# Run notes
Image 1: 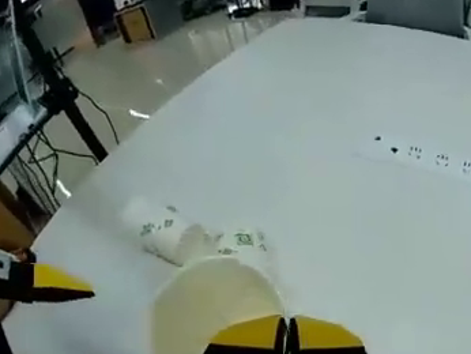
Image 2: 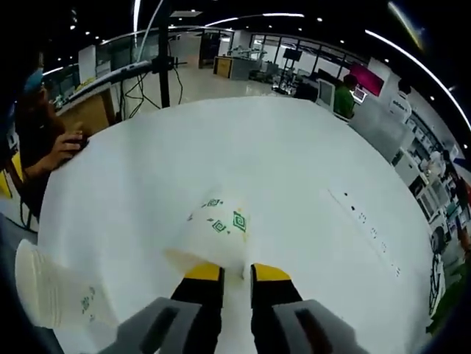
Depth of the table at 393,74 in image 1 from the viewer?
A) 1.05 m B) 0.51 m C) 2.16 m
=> B
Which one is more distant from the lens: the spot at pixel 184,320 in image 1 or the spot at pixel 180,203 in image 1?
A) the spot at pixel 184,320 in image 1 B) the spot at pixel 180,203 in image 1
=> B
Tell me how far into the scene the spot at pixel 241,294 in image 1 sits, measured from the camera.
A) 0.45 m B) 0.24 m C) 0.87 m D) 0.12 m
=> D
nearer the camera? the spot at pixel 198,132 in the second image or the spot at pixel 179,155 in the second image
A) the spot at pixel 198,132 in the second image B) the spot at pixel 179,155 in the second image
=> B
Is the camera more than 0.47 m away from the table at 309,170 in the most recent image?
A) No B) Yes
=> A
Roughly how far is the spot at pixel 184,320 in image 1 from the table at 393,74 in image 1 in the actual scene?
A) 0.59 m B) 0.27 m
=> A
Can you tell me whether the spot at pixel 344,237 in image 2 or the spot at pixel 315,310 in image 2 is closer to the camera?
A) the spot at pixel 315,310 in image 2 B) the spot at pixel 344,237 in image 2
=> A
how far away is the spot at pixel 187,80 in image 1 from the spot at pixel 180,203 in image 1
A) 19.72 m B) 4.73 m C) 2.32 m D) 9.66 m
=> C
